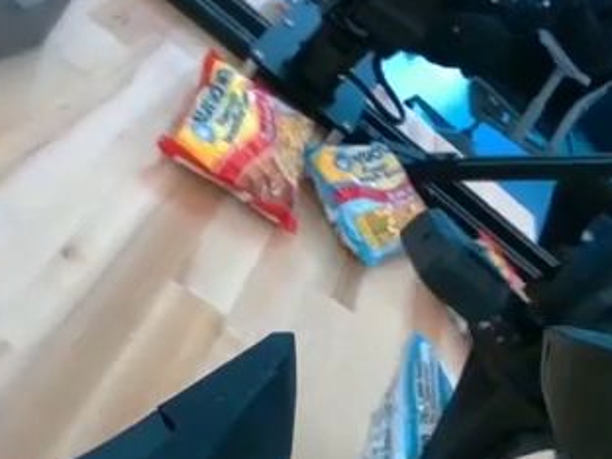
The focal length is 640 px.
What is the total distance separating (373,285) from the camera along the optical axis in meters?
0.552

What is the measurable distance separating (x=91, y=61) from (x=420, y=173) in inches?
13.62

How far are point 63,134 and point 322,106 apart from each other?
283 mm

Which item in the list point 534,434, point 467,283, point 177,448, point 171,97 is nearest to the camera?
point 177,448

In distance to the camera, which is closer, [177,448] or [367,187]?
[177,448]

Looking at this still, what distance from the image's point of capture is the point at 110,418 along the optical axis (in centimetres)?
33.3

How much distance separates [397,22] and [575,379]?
539 mm

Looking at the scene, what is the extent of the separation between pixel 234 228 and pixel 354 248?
0.111 m

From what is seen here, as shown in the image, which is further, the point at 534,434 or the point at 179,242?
the point at 179,242

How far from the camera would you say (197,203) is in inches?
18.89

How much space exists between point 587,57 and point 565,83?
0.484ft

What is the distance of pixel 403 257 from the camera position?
0.611m

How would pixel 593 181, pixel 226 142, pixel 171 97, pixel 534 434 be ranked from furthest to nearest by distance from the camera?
pixel 593 181 > pixel 171 97 > pixel 226 142 > pixel 534 434

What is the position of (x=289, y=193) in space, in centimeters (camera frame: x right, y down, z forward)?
(-1.2, -2.9, 51.1)

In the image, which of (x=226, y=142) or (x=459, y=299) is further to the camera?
(x=226, y=142)

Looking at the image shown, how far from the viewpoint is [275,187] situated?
19.87 inches

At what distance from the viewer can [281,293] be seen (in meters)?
0.473

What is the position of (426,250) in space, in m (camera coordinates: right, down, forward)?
(0.048, 0.008, 0.251)

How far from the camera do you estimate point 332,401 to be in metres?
0.434

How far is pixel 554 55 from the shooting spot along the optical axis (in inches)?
88.25

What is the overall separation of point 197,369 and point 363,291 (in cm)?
19.4

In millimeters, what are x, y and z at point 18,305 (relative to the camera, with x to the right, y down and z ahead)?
(-149, 40, 343)

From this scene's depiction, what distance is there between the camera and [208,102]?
20.30 inches
